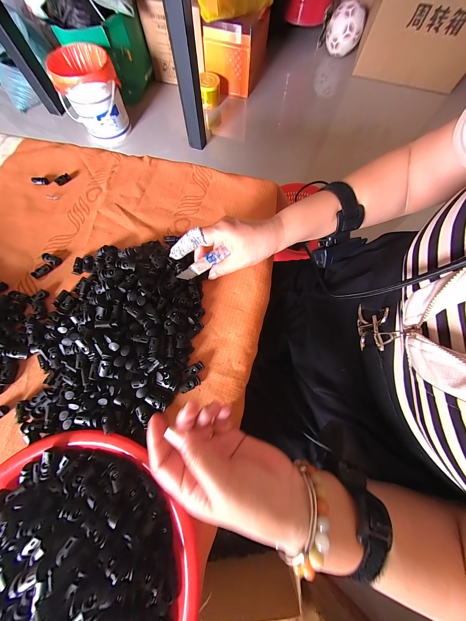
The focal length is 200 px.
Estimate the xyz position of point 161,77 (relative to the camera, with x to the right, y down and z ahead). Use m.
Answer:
(-0.426, -1.387, 1.200)

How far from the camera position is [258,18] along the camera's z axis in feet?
3.666

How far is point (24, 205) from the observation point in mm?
356

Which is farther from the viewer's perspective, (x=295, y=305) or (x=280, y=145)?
(x=280, y=145)

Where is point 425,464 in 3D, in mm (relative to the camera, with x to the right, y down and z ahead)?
(198, 159, 207)

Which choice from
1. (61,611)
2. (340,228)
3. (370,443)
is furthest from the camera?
(340,228)

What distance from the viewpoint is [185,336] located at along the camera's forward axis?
26.9 cm

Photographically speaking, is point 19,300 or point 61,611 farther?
point 19,300

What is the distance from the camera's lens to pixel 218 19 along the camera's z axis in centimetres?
96.8

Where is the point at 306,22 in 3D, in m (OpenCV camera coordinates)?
(0.492, -1.923, 1.345)

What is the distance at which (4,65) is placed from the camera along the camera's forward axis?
103.4 cm

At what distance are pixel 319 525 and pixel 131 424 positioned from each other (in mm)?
206

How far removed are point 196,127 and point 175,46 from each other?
10.07 inches

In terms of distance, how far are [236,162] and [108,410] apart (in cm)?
184.9

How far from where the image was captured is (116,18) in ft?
3.042

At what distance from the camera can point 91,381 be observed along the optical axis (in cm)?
23.5

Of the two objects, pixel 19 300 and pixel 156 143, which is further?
pixel 156 143

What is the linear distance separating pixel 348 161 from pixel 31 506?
2344 mm

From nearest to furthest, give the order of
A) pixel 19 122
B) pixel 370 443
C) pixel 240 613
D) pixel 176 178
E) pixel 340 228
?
1. pixel 370 443
2. pixel 340 228
3. pixel 176 178
4. pixel 240 613
5. pixel 19 122

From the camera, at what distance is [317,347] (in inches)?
11.75

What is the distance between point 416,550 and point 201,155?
6.166 ft

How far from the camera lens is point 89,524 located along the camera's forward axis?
18.5 cm

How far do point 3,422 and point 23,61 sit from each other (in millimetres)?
1598
